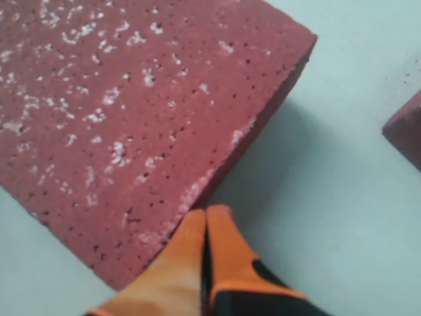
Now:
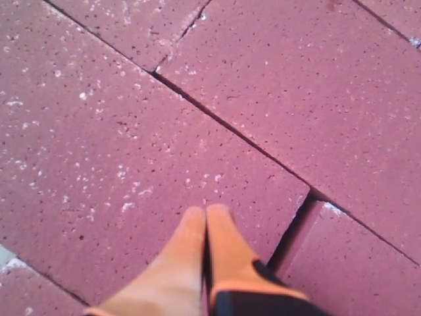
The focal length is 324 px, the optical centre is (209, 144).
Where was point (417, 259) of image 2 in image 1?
out of view
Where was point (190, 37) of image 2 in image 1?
out of view
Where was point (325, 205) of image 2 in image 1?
out of view
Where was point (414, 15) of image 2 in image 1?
out of view
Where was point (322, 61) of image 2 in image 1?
out of view
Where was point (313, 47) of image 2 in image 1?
out of view
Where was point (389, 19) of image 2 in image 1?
out of view
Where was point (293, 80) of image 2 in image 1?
out of view
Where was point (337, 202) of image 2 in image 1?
out of view
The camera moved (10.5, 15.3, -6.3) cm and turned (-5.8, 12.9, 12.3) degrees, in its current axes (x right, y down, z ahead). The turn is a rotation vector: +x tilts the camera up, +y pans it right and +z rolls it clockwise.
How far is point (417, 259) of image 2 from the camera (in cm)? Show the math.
In image 1: out of view, so can't triangulate
Estimated depth: about 19.3 cm
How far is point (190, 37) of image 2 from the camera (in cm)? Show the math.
In image 1: out of view, so can't triangulate
Estimated depth: about 19.6 cm
